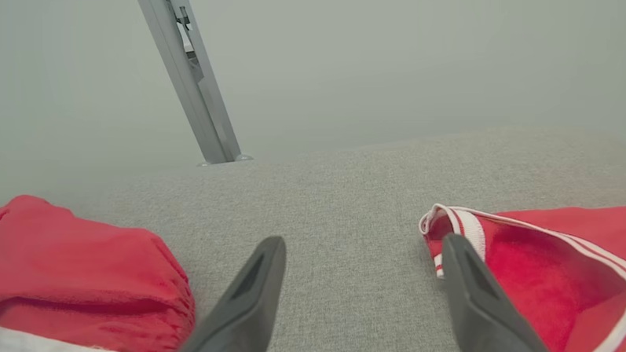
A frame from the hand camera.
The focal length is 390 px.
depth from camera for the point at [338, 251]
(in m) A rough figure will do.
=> Roughly 0.27 m.
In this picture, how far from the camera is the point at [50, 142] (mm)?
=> Roughly 797 mm.
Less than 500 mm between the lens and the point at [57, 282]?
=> Yes.
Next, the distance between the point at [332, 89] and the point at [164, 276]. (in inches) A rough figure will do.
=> Roughly 21 in.
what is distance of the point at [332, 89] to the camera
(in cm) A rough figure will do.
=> Roughly 69 cm.
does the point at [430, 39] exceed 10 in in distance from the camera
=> Yes.
